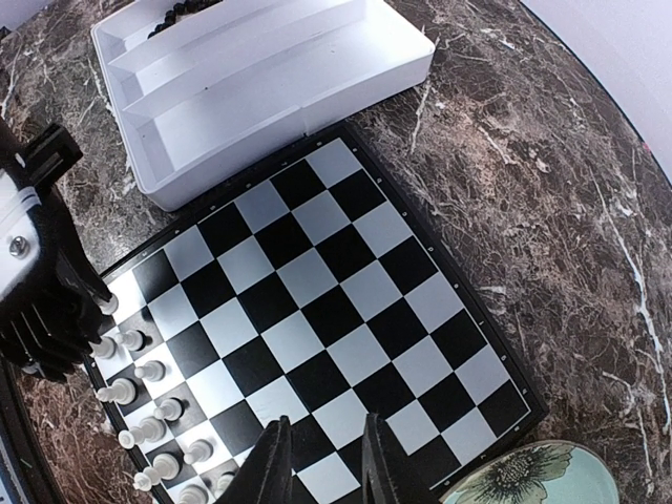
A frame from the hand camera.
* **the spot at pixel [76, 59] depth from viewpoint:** 33.8 centimetres
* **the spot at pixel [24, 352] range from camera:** 7.6 centimetres
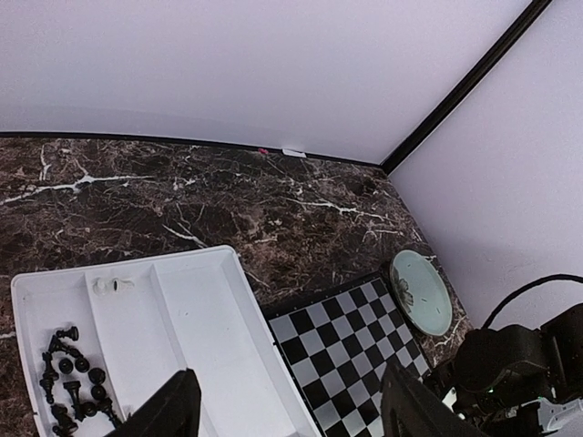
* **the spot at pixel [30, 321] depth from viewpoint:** 23.9 centimetres
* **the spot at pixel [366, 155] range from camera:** 84.9 centimetres
